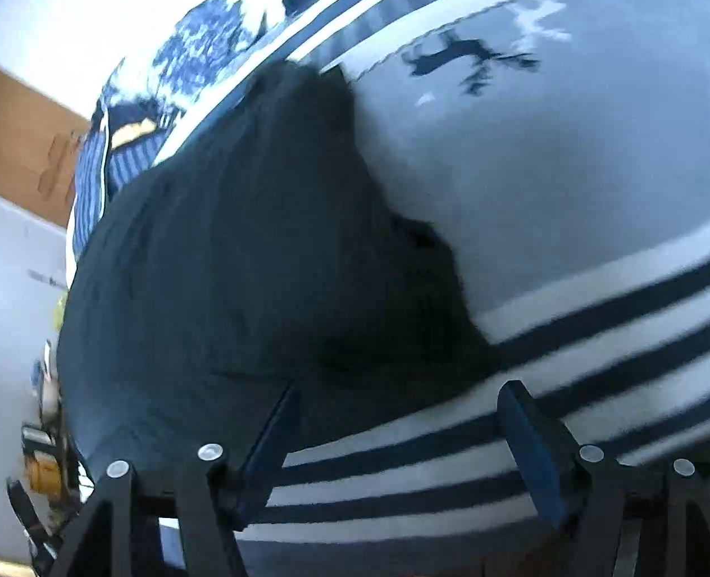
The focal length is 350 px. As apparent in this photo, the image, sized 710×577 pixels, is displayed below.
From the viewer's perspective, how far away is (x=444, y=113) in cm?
20.1

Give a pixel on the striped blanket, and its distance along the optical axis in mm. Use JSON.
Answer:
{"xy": [586, 188], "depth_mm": 133}

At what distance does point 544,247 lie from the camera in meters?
0.140

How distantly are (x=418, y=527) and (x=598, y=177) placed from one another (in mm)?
183

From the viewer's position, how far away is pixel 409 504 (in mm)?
128

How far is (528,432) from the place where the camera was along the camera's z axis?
7.9 cm

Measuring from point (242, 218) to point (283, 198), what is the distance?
25 millimetres

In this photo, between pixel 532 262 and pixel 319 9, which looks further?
pixel 319 9

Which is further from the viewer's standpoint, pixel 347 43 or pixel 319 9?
pixel 319 9

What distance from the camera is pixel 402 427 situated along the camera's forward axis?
0.142 metres

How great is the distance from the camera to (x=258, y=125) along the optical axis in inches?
7.50

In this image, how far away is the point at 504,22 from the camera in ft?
0.647

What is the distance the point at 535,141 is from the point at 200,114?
732mm

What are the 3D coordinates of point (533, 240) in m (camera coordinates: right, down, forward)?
(0.082, -0.023, 0.144)

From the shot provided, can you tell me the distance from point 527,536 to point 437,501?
0.042 m

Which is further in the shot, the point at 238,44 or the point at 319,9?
the point at 238,44

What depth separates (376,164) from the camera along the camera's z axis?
0.221 m

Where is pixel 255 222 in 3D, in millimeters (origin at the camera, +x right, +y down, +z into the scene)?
(-48, -31, 161)
